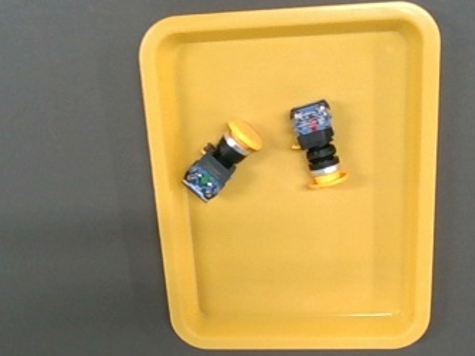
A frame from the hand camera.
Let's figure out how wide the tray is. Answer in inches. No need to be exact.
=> 10 inches
